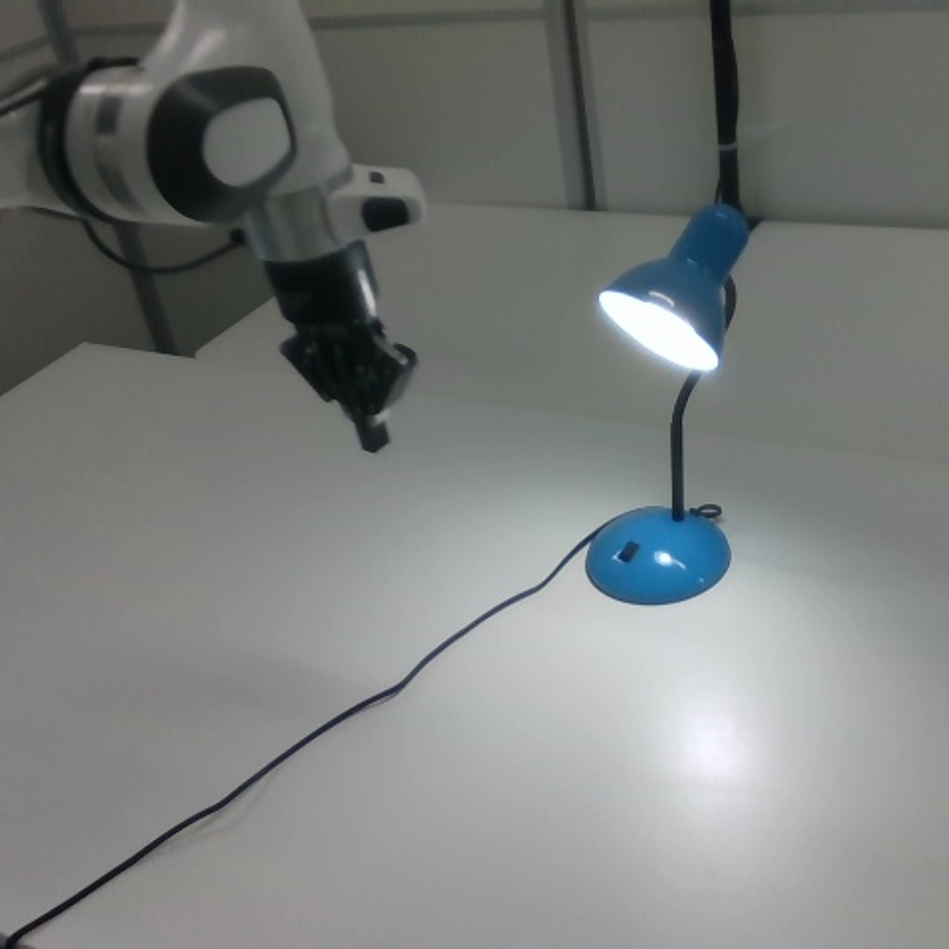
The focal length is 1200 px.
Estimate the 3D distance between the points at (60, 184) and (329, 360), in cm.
23.3
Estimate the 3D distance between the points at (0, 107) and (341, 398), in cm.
31.1
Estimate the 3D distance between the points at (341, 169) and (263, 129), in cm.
9.0
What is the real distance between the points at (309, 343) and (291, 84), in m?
0.202
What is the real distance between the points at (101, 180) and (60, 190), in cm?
4.6
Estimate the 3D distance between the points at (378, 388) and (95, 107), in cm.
27.8
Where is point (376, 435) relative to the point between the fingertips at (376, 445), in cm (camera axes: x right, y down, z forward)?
0.3, -0.7, -2.0
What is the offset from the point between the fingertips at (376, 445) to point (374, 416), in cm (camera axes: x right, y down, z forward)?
0.3, -2.3, -2.7
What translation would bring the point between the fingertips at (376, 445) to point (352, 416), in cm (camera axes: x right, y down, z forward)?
-1.5, -2.3, -2.4
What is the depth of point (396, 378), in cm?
89.5
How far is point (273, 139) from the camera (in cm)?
75.4
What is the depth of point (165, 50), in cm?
73.5
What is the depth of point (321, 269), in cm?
84.8
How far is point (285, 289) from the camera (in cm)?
86.1
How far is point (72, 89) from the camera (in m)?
0.746
